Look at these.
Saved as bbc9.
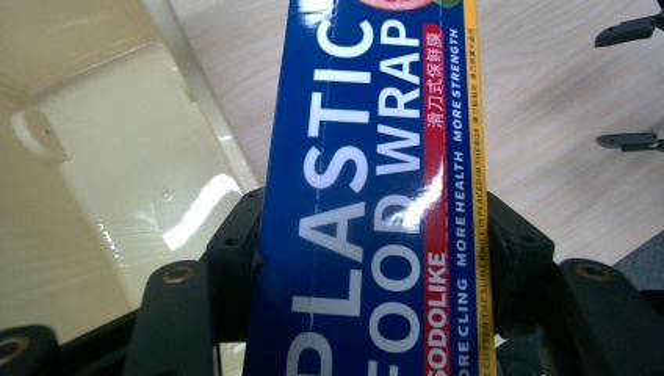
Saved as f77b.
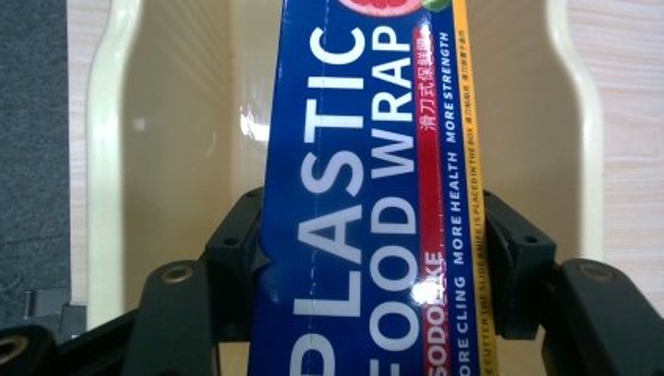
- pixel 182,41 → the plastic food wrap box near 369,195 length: 4.7 inches
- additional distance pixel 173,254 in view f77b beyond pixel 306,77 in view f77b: 1.7 inches
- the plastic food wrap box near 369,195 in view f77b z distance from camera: 3.3 inches
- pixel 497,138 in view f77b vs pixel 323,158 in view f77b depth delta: 2.9 inches
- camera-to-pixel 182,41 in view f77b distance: 5.9 inches
